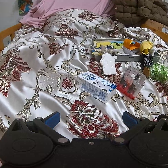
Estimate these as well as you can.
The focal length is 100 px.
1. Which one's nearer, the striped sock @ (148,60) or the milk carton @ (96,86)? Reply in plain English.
The milk carton is closer to the camera.
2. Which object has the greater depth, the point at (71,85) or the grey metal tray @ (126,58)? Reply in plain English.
The grey metal tray @ (126,58).
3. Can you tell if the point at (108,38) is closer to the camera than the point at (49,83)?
nope
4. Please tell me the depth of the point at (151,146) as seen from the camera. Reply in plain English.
The point at (151,146) sits about 40 mm away.
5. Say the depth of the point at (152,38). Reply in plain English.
Somewhere near 536 mm.
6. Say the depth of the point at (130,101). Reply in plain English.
Around 271 mm.
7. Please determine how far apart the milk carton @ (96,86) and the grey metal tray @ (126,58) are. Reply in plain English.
That's roughly 255 mm.
